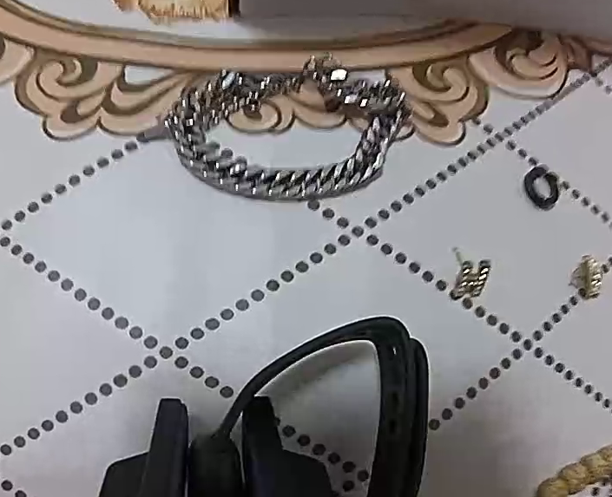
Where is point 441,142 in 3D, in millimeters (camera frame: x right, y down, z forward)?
(43, -33, 162)

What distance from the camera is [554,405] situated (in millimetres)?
145

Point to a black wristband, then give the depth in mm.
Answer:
(389,379), 127 mm

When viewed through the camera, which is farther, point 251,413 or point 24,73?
point 24,73

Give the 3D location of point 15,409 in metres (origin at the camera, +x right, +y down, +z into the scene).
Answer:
(-0.076, 0.043, 0.122)

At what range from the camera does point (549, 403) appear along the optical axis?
145 millimetres

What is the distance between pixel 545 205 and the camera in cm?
16.1

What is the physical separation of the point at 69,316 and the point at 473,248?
0.382 feet

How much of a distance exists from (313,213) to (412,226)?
29mm

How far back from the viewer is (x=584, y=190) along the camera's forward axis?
16.7 cm

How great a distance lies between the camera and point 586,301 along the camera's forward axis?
156 millimetres

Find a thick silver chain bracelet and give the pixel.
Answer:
(285,136)

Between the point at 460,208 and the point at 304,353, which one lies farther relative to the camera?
the point at 460,208

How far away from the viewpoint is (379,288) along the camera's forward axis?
0.479 ft

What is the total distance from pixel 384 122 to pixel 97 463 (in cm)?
12.8

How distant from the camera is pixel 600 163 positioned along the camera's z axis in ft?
0.563

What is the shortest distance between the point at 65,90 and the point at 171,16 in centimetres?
4.3

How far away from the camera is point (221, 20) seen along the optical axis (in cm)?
16.3
